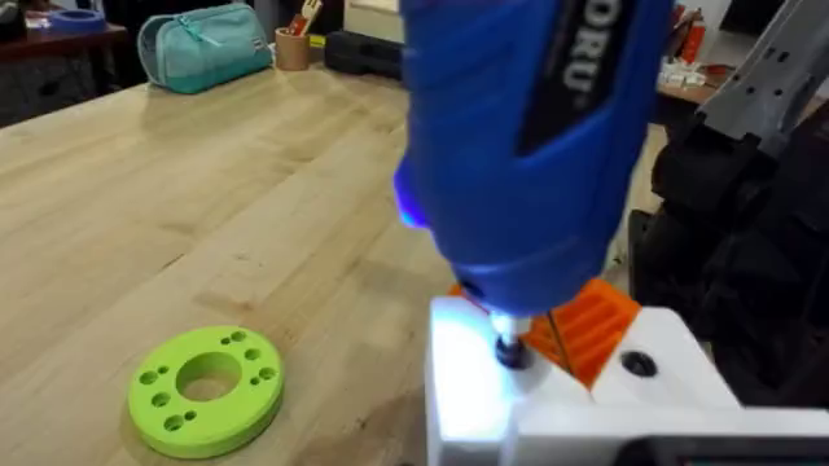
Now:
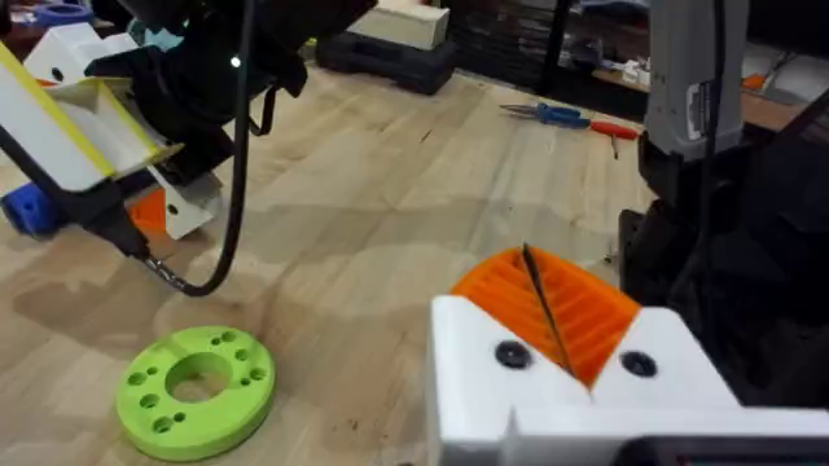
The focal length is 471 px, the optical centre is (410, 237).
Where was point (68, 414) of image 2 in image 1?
[81, 413]
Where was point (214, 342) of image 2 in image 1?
[224, 341]
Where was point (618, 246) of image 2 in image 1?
[627, 246]
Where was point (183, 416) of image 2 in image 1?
[193, 414]
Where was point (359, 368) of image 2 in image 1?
[367, 367]
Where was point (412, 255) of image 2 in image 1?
[420, 255]
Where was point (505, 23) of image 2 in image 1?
hidden
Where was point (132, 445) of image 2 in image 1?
[144, 443]
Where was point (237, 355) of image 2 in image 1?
[247, 354]
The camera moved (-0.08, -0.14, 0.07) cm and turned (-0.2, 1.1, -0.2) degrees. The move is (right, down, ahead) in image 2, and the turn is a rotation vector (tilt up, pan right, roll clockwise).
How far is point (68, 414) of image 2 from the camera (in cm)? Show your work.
Match in image 1: (81, 413)
Lens distortion: small
With the camera's turn undone = (81, 413) rotated by (0.2, -1.1, 0.2) degrees = (67, 412)
Disparity in y = 412 − 414 = -2 px, too small to triangulate
Depth by eye ≈ 28.3 cm
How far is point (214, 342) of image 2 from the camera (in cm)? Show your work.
Match in image 1: (224, 341)
Lens distortion: small
With the camera's turn undone = (224, 341) rotated by (0.2, -1.1, 0.2) degrees = (213, 339)
Disparity in y = 339 − 342 = -3 px, too small to triangulate
Depth by eye ≈ 32.0 cm
